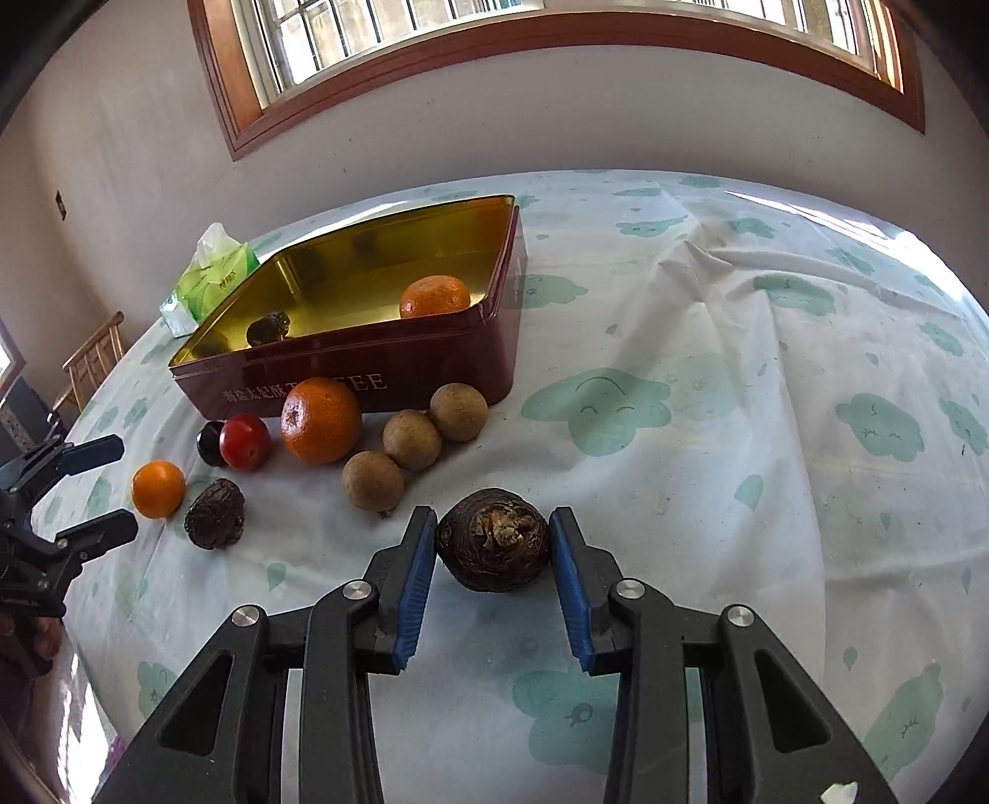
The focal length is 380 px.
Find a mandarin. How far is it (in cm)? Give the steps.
Position in the image: (435, 296)
Edges: (400, 299), (470, 290)
Apparent size = √((470 - 400)² + (299 - 290)²) = 71 px
Physical size ≈ 4.1 cm
Depth = focal length · physical size / apparent size = 380 · 4.1 / 71 = 21.9 cm
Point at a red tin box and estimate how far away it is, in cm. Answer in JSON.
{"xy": [345, 371], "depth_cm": 16.9}
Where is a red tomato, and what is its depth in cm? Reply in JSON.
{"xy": [246, 441], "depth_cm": 16.6}
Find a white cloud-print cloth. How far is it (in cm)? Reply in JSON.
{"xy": [742, 383], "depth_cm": 15.1}
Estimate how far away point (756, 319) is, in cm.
18.1
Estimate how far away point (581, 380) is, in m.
0.170
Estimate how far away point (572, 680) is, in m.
0.093
